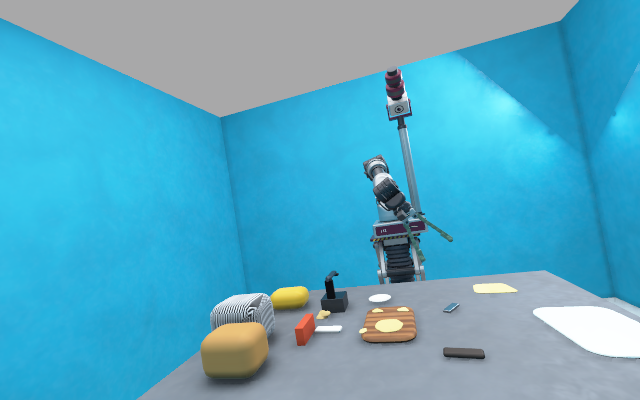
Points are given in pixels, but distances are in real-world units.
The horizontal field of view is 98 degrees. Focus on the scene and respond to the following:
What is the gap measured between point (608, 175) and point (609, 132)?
0.36 metres

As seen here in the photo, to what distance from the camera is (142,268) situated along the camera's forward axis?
7.057ft

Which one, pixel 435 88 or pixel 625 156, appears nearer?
pixel 625 156

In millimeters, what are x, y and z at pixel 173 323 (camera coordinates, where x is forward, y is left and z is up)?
(2339, 1226, -1033)

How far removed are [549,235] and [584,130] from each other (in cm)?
98.7

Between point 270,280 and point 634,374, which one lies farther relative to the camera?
point 270,280

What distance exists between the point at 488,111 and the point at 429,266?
1.64m

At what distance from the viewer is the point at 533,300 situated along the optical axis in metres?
1.01

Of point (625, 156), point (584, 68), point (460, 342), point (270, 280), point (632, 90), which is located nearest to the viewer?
point (460, 342)

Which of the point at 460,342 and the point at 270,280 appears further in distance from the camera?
the point at 270,280

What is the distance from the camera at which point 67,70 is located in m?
1.87

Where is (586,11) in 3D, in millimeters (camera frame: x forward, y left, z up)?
(2249, -2144, 1516)

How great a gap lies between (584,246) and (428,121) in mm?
1810

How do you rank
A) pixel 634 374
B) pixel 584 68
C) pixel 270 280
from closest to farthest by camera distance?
pixel 634 374 → pixel 584 68 → pixel 270 280

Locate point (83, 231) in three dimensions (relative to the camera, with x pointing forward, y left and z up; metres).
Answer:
(1.797, 1.520, -0.202)

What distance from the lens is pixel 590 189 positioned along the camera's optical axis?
252.2 centimetres

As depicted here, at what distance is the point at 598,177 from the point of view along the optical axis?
243.5 cm

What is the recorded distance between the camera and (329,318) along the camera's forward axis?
1.15 m

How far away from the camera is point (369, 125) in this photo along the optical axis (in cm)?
303.7

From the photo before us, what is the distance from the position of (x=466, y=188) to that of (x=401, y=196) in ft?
7.13

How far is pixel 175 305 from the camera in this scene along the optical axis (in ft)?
7.84

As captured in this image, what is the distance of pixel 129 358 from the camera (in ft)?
6.37

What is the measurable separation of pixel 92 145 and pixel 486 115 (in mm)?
3338
